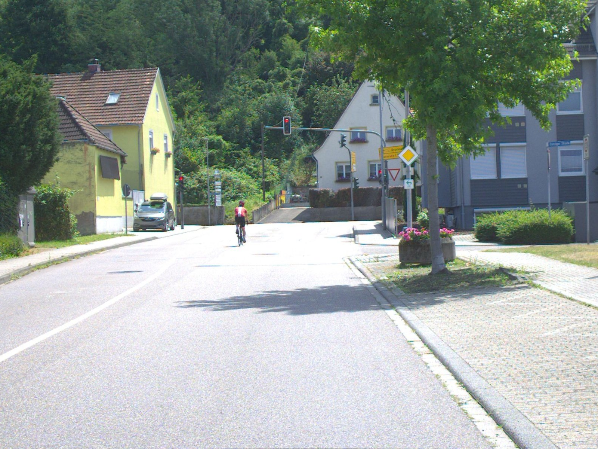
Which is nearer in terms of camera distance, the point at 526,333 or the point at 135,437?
the point at 135,437

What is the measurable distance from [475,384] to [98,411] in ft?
10.3

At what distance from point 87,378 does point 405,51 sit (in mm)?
12692

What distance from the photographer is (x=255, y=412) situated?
9.30 metres

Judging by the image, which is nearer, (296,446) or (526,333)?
(296,446)

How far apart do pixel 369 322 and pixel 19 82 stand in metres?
28.0

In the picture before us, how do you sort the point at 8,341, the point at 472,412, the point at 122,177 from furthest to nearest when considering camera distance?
the point at 122,177 → the point at 8,341 → the point at 472,412

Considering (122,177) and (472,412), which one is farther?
(122,177)

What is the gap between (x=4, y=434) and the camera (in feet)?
27.6

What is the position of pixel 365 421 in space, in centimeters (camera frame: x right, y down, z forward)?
(46, 136, 892)

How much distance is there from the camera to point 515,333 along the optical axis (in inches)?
544

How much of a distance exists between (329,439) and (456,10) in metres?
13.0

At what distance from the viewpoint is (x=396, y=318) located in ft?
54.6

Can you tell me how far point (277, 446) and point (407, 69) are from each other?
15833 millimetres

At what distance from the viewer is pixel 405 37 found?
2154 centimetres

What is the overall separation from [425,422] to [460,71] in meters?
12.5

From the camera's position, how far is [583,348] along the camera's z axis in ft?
40.0

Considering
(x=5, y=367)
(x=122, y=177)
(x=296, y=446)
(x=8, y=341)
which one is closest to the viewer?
(x=296, y=446)

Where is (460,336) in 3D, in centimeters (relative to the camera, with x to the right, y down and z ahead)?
(178, 123, 1410)

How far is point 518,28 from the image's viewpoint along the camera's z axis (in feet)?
71.2

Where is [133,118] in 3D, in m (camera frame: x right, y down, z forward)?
(-9.67, -6.17, 74.76)

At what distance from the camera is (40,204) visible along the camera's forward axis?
44.9m

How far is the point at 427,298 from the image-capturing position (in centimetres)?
1909
